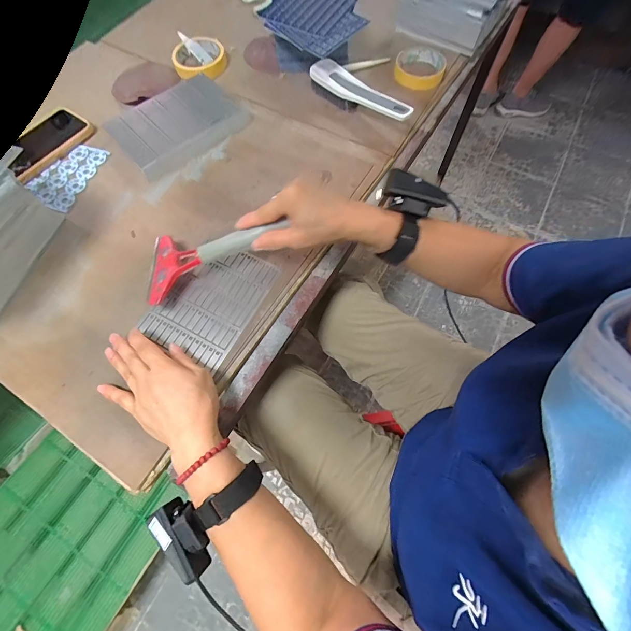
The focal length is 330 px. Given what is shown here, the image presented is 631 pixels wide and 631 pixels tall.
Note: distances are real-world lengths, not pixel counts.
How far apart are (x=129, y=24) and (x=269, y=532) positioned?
0.887 meters

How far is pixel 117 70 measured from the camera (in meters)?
0.605

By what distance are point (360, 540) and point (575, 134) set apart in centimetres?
210.6

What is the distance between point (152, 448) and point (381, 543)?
0.976 feet

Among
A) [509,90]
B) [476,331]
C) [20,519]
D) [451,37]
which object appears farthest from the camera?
[509,90]

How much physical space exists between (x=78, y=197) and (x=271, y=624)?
0.582 metres

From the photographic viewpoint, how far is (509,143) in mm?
1476

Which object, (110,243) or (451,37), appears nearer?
(110,243)

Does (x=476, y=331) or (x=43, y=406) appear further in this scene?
(x=476, y=331)

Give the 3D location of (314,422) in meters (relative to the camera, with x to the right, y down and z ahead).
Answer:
(-0.001, 0.144, 0.437)

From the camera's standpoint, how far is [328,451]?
427 mm

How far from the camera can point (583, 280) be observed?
26.6cm

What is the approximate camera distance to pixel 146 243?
457mm

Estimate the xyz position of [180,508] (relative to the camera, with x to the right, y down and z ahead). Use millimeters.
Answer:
(-130, 185, 312)

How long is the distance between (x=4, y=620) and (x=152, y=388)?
1006mm

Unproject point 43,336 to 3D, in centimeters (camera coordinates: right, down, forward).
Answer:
(-33.1, 2.6, 39.7)

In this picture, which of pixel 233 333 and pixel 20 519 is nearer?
pixel 233 333

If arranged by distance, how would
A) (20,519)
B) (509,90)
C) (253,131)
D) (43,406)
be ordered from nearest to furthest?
(43,406), (253,131), (20,519), (509,90)

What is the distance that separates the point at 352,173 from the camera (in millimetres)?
500

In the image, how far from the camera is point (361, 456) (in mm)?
438

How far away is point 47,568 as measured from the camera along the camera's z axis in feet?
2.737

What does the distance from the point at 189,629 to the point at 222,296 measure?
1.025 meters

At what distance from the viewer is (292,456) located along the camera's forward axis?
0.434 meters
